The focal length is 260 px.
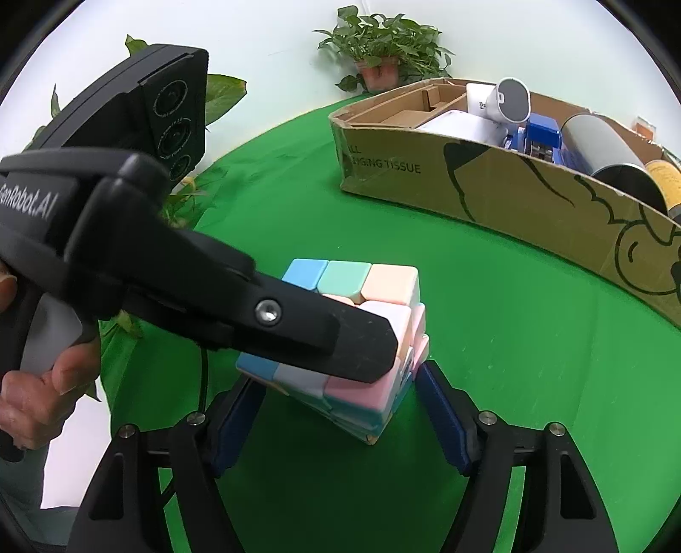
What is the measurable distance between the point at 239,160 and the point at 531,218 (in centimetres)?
55.1

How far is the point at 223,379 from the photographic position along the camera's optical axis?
0.158 m

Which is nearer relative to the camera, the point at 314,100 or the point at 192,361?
the point at 192,361

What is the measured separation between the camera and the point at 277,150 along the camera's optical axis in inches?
17.65

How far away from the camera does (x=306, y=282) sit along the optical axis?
0.113 metres

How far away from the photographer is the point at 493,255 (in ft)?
0.545

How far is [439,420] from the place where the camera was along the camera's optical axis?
0.284 ft

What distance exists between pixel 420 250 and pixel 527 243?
0.292 feet

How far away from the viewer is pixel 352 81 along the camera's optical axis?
0.764 metres

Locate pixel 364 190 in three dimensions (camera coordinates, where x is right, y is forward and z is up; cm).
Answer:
(2.5, 24.3, 10.2)

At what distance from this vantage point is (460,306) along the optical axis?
0.150 m

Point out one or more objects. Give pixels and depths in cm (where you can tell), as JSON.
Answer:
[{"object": "potted plant", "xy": [383, 47]}, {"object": "cube", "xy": [375, 281], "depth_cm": 10.4}, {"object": "grey can", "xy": [613, 162]}]

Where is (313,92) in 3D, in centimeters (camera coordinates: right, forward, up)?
(-8.7, 69.7, 69.2)

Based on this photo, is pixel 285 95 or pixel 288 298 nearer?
pixel 288 298

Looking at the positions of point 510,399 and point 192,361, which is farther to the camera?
point 192,361

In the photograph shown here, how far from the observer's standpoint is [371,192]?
9.36 inches

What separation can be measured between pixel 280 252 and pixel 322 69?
0.872 m
